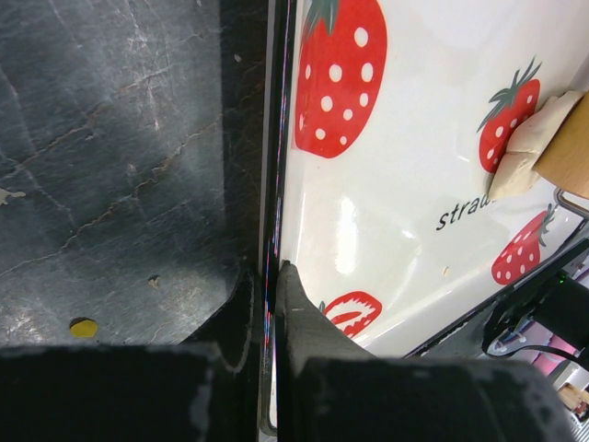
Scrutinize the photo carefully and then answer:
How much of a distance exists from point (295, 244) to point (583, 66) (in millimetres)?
199

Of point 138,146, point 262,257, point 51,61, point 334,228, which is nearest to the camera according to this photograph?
point 51,61

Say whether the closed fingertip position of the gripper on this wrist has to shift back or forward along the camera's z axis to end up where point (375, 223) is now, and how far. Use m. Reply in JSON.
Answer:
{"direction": "forward", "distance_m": 0.036}

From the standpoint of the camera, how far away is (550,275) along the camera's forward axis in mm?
444

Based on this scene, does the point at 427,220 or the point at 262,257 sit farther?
the point at 427,220

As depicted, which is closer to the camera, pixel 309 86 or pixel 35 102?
pixel 35 102

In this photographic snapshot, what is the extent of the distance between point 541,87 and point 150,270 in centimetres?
21.2

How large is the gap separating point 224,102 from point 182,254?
0.165 ft

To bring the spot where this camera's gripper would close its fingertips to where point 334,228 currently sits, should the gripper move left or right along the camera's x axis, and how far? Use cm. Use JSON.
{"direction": "right", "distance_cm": 2.6}

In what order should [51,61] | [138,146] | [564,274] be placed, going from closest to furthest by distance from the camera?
1. [51,61]
2. [138,146]
3. [564,274]

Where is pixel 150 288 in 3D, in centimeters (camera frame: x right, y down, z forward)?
(-4.7, 2.2, 12.6)

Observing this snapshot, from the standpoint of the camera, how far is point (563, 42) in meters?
0.200

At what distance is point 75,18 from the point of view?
7.7cm

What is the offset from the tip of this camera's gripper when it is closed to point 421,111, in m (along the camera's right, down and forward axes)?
(0.060, -0.062, 0.011)

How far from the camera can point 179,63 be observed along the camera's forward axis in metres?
0.095

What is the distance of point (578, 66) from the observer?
0.732ft

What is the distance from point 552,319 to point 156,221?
46.2 centimetres

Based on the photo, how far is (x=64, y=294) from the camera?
10.8 centimetres

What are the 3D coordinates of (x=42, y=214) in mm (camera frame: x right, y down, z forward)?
(-61, -2, 93)

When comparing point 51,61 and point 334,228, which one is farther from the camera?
point 334,228

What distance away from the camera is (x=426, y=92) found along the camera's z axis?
156 millimetres

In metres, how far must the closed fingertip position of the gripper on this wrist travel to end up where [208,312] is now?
0.028

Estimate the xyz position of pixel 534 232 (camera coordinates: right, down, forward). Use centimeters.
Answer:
(19.9, 1.0, 34.0)

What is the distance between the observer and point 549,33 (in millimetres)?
187

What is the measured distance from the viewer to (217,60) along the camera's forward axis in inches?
3.93

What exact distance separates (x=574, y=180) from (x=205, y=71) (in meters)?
0.218

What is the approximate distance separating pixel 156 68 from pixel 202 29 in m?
0.014
